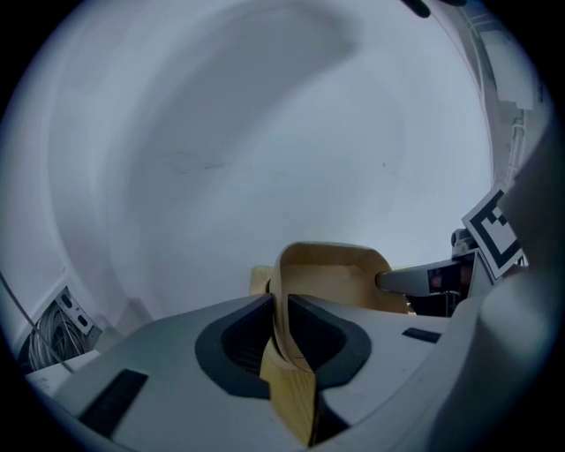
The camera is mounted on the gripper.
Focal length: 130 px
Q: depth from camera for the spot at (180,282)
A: It's about 22.1 centimetres away.
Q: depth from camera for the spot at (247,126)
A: It's about 15.3 centimetres away.
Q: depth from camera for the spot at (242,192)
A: It's about 18.7 centimetres away.
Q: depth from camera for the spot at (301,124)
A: It's about 16.3 centimetres away.
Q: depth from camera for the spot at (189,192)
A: It's about 17.2 centimetres away.
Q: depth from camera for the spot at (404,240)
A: It's about 30.7 centimetres away.
